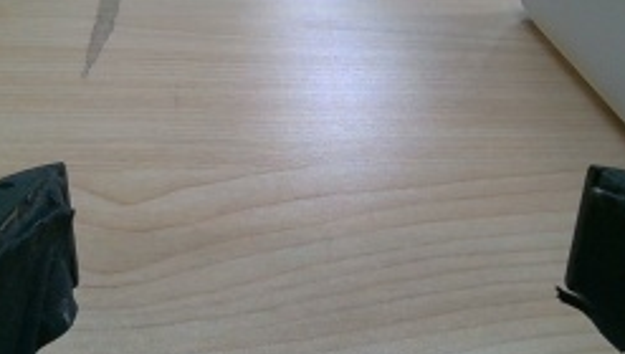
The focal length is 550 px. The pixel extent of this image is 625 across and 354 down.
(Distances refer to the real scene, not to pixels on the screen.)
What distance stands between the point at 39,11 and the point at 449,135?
0.184 metres

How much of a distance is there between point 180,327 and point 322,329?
0.117ft

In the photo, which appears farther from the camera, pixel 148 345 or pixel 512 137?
pixel 512 137

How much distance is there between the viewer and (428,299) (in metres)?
0.150

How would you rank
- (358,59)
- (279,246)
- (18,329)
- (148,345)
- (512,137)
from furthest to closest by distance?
(358,59) → (512,137) → (279,246) → (148,345) → (18,329)

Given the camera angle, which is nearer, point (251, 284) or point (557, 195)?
point (251, 284)

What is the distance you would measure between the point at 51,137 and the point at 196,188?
0.055 meters

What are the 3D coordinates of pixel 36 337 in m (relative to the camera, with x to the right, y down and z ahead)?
(-0.041, 0.024, 0.078)

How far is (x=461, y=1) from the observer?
287mm

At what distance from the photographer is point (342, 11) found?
0.868 feet

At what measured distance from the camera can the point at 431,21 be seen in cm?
26.7

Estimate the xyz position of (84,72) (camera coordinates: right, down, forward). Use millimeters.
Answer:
(-89, -41, 206)

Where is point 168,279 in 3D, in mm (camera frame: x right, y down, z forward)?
(-39, 27, 144)

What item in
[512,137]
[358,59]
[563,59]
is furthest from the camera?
[563,59]

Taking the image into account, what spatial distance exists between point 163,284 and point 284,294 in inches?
1.27

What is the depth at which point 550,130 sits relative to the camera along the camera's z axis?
0.704 ft

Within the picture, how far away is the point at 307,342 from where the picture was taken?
136 millimetres

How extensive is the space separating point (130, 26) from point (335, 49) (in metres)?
0.090

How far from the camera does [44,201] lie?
8.0 cm

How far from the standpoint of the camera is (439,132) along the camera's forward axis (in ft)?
0.671

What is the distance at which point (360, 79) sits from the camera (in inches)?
8.83

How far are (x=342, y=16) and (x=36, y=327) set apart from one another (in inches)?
8.51

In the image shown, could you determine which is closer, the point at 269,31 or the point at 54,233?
the point at 54,233
